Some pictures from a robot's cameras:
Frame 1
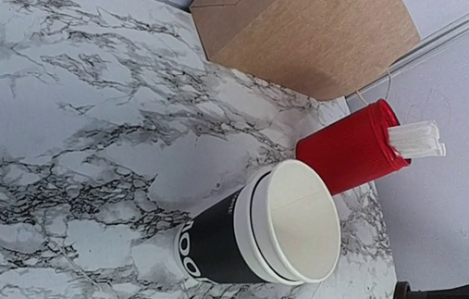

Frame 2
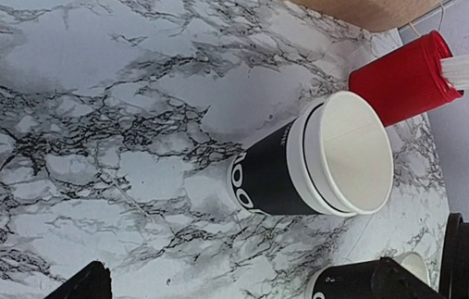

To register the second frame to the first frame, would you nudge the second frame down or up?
down
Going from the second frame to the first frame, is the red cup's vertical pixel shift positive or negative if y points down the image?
positive
